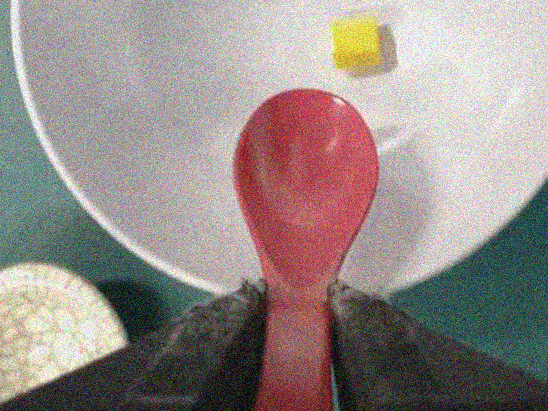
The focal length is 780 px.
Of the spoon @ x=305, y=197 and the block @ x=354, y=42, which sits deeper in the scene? The block
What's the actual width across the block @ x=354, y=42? Approximately 1.4 centimeters
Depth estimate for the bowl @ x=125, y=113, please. Approximately 22.8 centimeters
